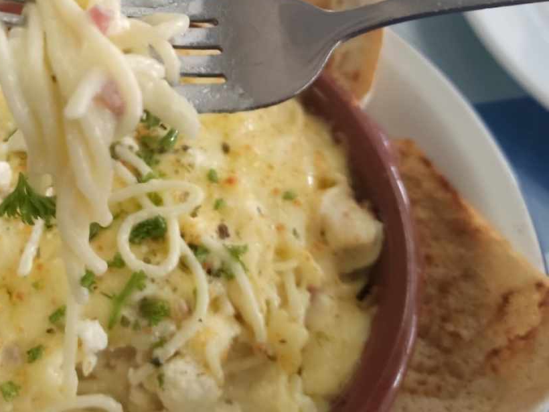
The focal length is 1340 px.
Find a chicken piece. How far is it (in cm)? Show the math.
Pixel: (349, 230)
Opposite edges: (329, 187), (367, 266)
Size in pixels = sqrt((367 - 329)**2 + (266 - 187)**2) = 88 px
Physical size ~ 2.5 cm
Distance from the camera = focal length * physical size / size in pixels = 1340 * 2.5 / 88 = 38.1 cm
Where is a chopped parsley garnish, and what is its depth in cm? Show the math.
Pixel: (27, 203)
Opposite edges: (3, 199), (55, 210)
Size in pixels = sqrt((55 - 3)**2 + (210 - 199)**2) = 53 px
Physical size ~ 1.3 cm
Distance from the camera = focal length * physical size / size in pixels = 1340 * 1.3 / 53 = 32.9 cm
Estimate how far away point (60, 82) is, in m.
0.324
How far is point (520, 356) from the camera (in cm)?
37.3
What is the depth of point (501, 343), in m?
0.380
